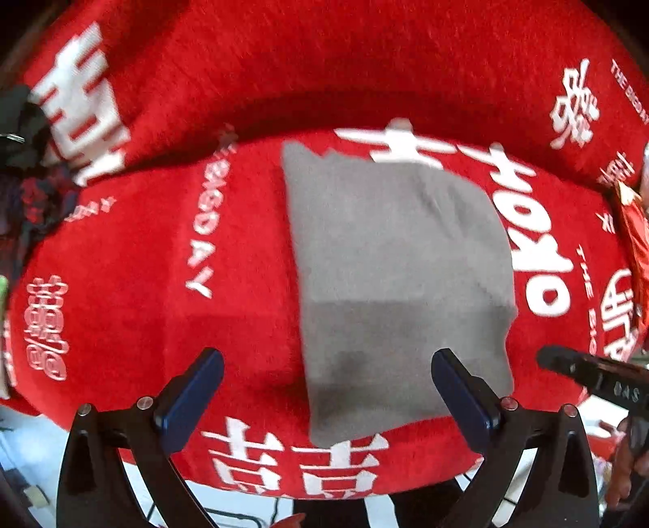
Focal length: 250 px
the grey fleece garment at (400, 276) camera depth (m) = 0.205
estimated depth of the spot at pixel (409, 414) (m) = 0.192
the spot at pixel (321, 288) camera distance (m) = 0.201
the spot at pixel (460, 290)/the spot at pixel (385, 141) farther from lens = spot at pixel (385, 141)
